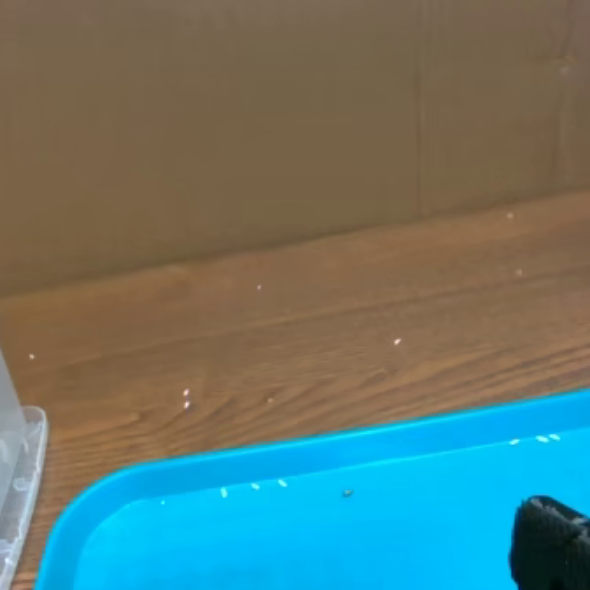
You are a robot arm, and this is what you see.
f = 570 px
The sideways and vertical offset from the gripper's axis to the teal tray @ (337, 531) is forty-seven millimetres to the right and one hundred fifty millimetres down.
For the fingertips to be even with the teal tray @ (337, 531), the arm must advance one hundred thirty-eight millimetres.
